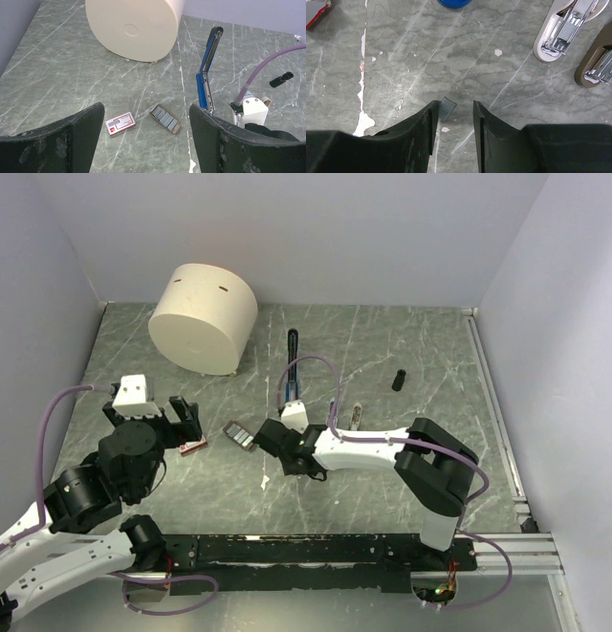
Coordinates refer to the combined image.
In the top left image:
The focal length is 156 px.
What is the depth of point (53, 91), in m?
0.412
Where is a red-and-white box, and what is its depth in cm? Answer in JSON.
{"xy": [121, 123], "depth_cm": 39.0}
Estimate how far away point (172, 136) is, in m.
0.414
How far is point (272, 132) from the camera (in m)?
0.213
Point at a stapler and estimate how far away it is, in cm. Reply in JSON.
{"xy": [208, 68], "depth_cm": 49.6}
